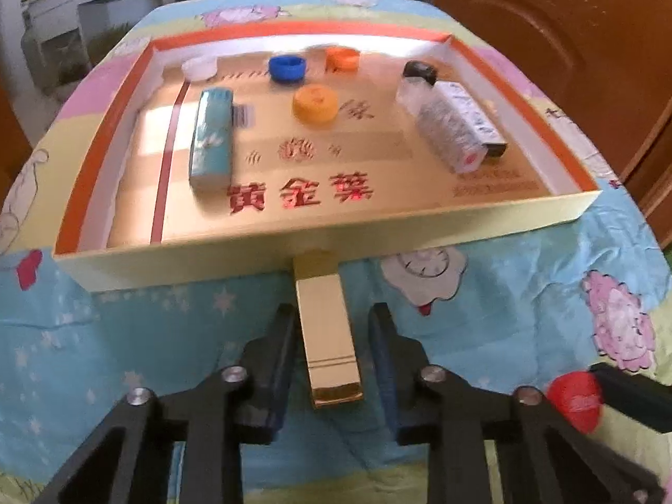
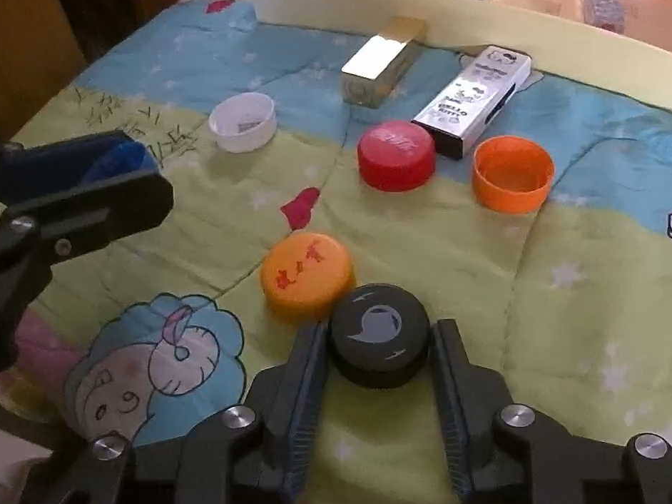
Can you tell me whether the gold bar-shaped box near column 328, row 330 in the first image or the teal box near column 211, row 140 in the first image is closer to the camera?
The gold bar-shaped box.

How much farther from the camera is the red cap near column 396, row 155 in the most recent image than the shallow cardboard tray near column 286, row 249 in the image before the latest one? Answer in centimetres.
3.9 cm.

